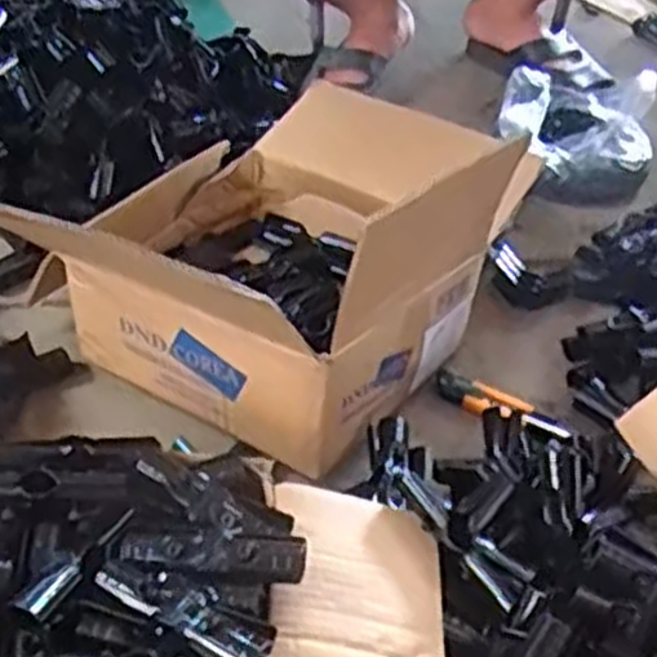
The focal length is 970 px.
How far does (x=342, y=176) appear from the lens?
113.1 centimetres

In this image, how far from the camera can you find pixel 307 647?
67.7 centimetres

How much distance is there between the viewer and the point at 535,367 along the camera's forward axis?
1.054 m

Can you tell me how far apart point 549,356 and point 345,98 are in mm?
373

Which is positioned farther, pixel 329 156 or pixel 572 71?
pixel 572 71

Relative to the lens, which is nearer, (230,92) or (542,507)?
(542,507)

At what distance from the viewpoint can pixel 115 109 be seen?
1115 millimetres

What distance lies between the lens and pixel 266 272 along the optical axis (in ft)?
3.343

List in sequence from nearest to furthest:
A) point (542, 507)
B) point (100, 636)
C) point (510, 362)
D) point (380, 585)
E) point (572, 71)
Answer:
point (100, 636) < point (380, 585) < point (542, 507) < point (510, 362) < point (572, 71)

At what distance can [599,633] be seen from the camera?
73.9 centimetres

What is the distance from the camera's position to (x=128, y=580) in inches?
26.15

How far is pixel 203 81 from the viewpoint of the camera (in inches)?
48.09

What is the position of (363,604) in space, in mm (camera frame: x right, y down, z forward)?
(26, 204, 712)

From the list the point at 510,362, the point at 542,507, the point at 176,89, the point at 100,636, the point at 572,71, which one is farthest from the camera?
the point at 572,71

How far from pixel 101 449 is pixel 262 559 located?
0.180 metres

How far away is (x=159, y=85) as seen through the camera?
115.1cm

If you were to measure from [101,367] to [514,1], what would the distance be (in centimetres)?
80.7

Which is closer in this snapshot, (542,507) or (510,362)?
(542,507)

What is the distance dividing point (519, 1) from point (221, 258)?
0.622m

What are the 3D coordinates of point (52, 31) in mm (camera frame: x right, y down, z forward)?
(-330, -355, 1158)

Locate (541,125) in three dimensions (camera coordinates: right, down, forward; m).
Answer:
(0.277, -0.264, 1.287)

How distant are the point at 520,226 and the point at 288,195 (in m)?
0.294

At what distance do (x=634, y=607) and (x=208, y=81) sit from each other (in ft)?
2.658
